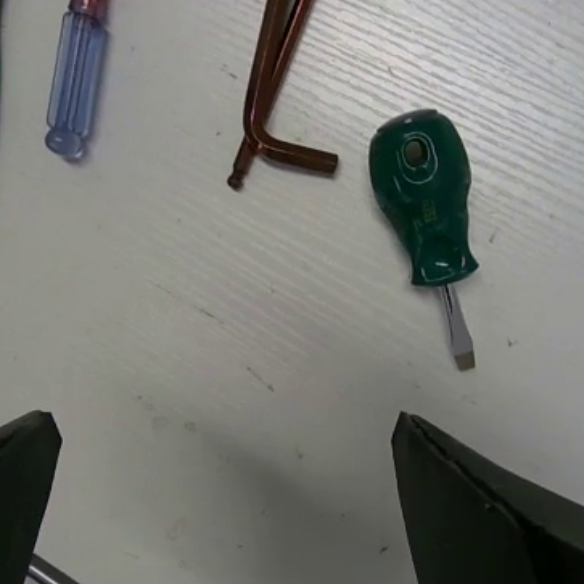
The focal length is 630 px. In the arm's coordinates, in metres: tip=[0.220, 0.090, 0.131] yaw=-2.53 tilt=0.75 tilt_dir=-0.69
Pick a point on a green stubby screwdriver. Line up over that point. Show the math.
Green stubby screwdriver: at (420, 174)
Where the gripper would land: (306, 349)
Offset right in the image ≈ 0.043 m
Offset up in the image ≈ 0.068 m
Image right, in the arm's axes = (cos(yaw), sin(yaw)) = (cos(-2.53), sin(-2.53)) = (-0.819, -0.574)
Image up, in the arm's axes = (-sin(yaw), cos(yaw)) = (0.574, -0.819)
Move = offset right × image right + offset up × image up = 0.043 × (-0.819, -0.574) + 0.068 × (0.574, -0.819) = (0.004, -0.080) m
New position = tip + move = (0.220, 0.090) + (0.004, -0.080) = (0.224, 0.010) m
Distance to move = √(0.004² + (-0.080)²) = 0.080 m
Lined up before moving (within 0.02 m)? 0.080 ≥ 0.02, so no
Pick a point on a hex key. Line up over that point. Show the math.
Hex key: at (274, 50)
Where the gripper would land: (306, 349)
Offset right in the image ≈ -0.013 m
Offset up in the image ≈ 0.117 m
Image right, in the arm's axes = (cos(yaw), sin(yaw)) = (cos(-2.53), sin(-2.53)) = (-0.819, -0.574)
Image up, in the arm's axes = (-sin(yaw), cos(yaw)) = (0.574, -0.819)
Move = offset right × image right + offset up × image up = -0.013 × (-0.819, -0.574) + 0.117 × (0.574, -0.819) = (0.078, -0.088) m
New position = tip + move = (0.220, 0.090) + (0.078, -0.088) = (0.298, 0.002) m
Distance to move = √(0.078² + (-0.088)²) = 0.118 m
Lined up before moving (within 0.02 m)? 0.118 ≥ 0.02, so no
